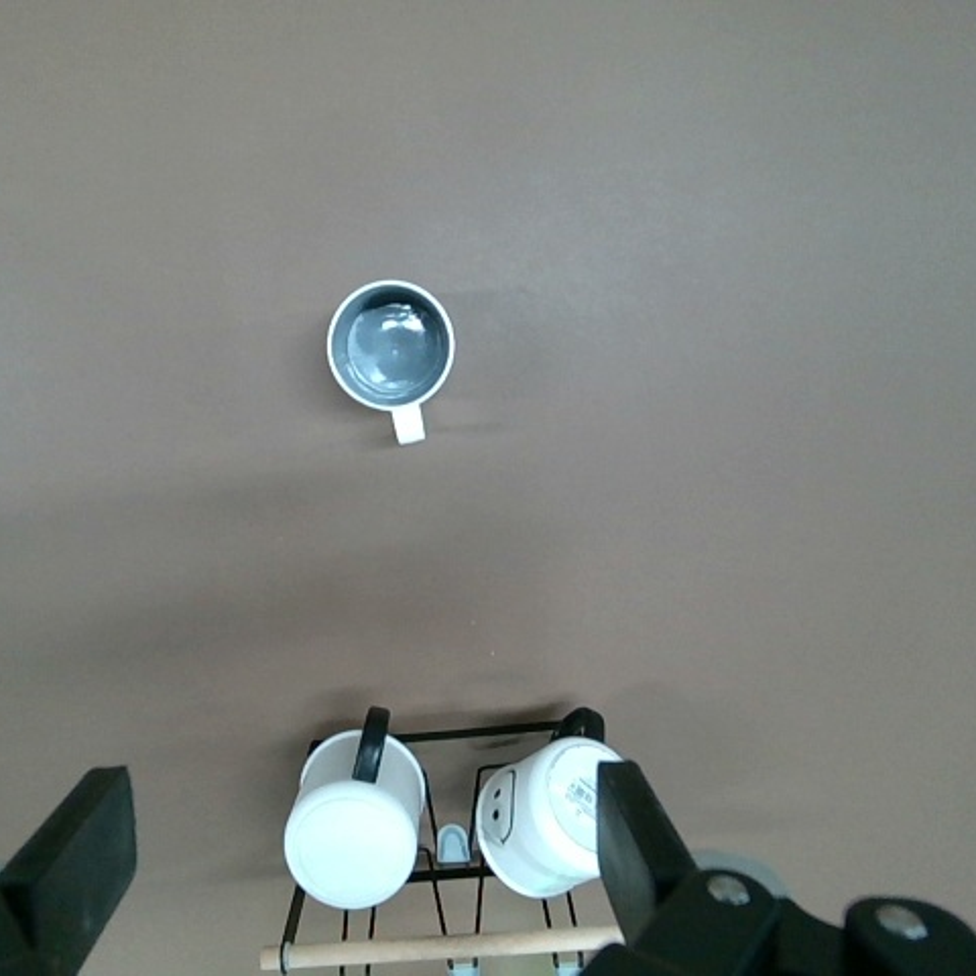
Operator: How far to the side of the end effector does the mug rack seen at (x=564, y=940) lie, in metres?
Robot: 0.102 right
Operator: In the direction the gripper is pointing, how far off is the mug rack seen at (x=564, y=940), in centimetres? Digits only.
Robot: 28.0
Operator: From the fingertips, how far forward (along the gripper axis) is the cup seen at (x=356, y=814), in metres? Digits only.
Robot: 0.318
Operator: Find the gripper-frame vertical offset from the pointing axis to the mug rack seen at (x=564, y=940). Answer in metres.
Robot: 0.245 down
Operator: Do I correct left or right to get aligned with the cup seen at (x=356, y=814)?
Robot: left
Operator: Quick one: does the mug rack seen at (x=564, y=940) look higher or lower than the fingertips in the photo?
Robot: lower
